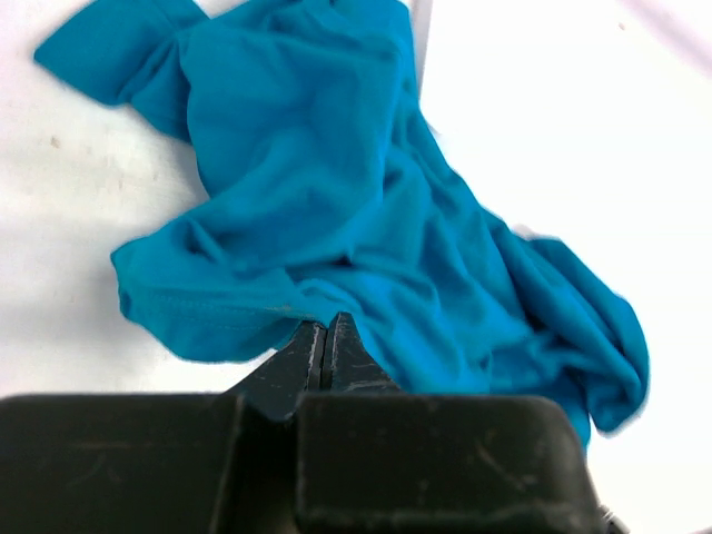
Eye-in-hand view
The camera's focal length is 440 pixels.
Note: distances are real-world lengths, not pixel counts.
how far apart point (422, 224) and point (382, 443) Around 20.7 cm.
How far is point (513, 41) away from point (642, 487)? approx 47.2 cm
Camera-wise, point (422, 224) or point (642, 487), which is closer? The nearer one is point (422, 224).
how far point (581, 146) from point (177, 68) About 31.9 cm apart.
is the camera less than 10 cm away from point (513, 41) no
